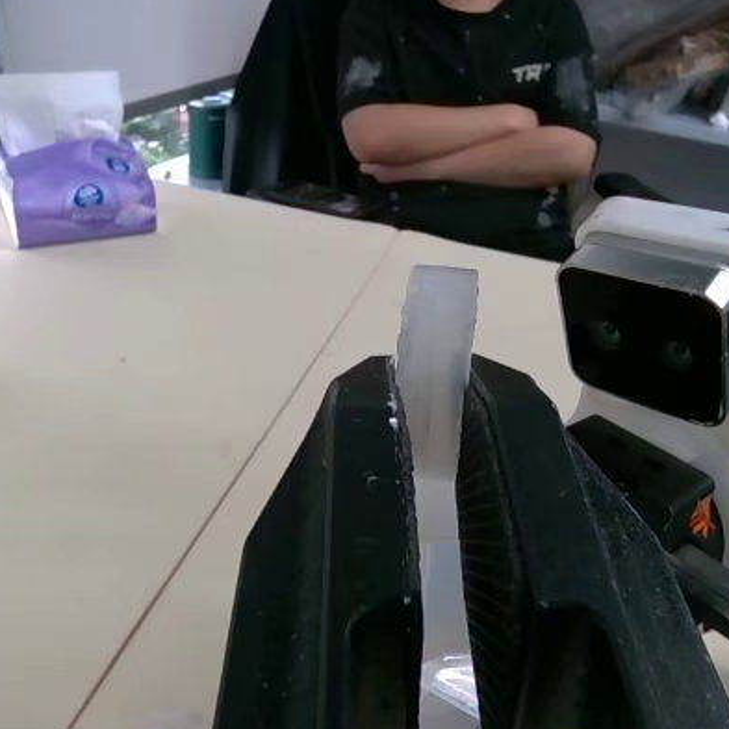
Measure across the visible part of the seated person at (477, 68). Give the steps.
Physical size ≈ 38.7 cm
Opposite edges: (338, 68), (590, 68)
Apparent size = 590 − 338 = 252 px
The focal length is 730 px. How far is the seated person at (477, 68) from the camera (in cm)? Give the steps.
Depth = focal length × physical size / apparent size = 730 × 38.7 / 252 = 112.1 cm
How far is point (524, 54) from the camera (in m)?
1.086
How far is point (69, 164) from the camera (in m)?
0.577
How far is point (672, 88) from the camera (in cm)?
140.4
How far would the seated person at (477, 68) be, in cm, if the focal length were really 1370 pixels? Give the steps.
Depth = focal length × physical size / apparent size = 1370 × 38.7 / 252 = 210.4 cm
